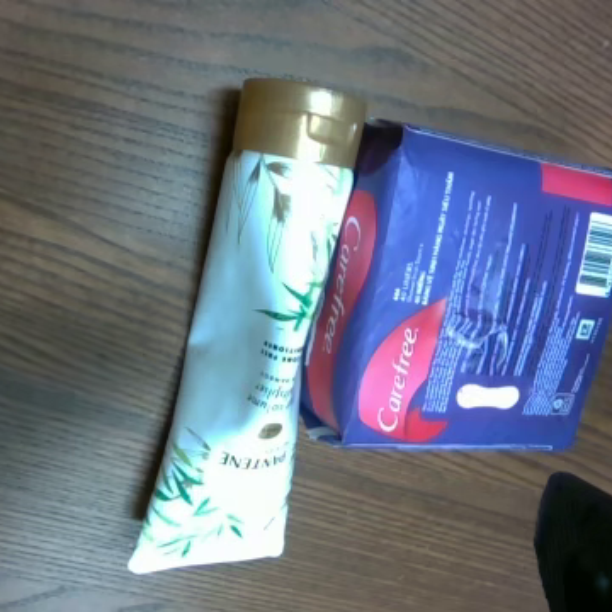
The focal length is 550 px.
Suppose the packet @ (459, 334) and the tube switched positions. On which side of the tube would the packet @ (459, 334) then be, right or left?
left
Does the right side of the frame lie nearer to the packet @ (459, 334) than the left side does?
yes
